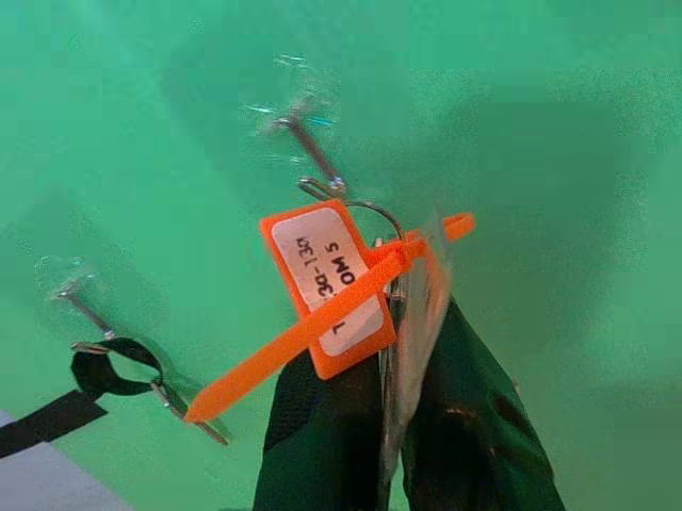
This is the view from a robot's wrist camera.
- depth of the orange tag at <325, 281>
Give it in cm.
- Around 8.0 cm.
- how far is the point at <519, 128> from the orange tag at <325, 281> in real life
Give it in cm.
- Best guess: 6.7 cm.
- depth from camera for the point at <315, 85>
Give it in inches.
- That's 4.4 in.
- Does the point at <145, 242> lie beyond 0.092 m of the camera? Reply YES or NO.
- YES
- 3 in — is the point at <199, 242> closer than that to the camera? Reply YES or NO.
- NO
